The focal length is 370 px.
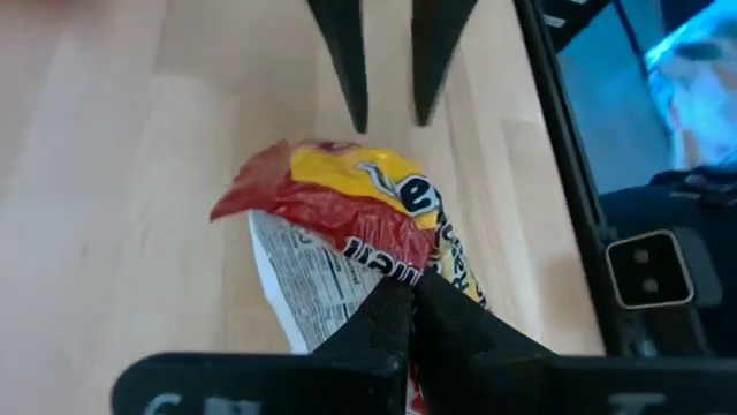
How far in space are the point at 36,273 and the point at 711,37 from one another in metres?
2.473

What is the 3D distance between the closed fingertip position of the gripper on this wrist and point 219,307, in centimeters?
11.3

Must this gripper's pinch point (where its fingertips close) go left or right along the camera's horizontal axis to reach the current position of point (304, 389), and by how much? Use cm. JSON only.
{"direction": "left", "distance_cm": 1.7}

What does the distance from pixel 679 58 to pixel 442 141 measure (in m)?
2.273

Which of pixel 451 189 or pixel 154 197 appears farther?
pixel 451 189

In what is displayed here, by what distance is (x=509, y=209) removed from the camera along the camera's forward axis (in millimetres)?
254

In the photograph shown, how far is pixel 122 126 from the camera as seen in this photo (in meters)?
0.190

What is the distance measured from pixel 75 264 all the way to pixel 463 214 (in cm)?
20.7

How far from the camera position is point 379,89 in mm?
252

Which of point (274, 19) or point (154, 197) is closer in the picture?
point (154, 197)

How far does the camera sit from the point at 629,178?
157.2 cm

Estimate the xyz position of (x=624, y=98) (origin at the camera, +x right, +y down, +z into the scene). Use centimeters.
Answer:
(122.8, -54.8, 179.3)

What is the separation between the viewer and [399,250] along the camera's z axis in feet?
0.320

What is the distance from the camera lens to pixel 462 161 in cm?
25.4

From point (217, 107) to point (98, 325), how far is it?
4.85 inches

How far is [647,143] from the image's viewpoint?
5.576 ft

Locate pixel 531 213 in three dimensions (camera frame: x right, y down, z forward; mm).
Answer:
(111, 2, 259)

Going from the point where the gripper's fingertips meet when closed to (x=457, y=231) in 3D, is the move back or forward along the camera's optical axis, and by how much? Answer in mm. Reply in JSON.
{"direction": "forward", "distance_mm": 125}

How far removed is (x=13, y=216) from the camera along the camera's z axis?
0.163 metres

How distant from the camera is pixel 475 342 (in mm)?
62

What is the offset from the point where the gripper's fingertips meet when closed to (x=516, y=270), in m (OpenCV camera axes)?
(0.083, 0.019, 0.131)

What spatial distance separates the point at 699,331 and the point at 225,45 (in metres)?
0.327

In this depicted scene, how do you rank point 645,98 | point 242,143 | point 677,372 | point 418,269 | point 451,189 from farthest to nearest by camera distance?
point 645,98, point 451,189, point 242,143, point 418,269, point 677,372

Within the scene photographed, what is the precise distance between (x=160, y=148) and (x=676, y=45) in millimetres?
2452

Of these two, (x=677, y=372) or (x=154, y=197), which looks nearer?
(x=677, y=372)

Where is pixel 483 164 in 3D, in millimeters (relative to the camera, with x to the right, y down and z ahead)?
(78, -33, 260)

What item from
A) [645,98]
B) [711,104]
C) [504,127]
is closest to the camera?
[504,127]
